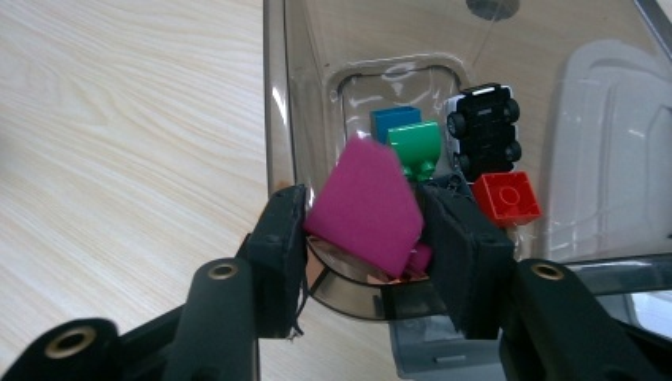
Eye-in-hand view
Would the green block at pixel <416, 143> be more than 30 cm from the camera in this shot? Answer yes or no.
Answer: no
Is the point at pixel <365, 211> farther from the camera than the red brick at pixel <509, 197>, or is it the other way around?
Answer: the red brick
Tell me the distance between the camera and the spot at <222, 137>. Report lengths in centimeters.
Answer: approximately 28.7 cm
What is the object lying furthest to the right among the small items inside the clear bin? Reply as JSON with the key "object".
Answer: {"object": "red toy brick"}
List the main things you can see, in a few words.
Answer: Clear bin, magenta block, green block, blue block, red brick, upturned toy car, wooden table, gripper fingers
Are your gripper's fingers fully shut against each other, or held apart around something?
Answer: Held apart, around an object
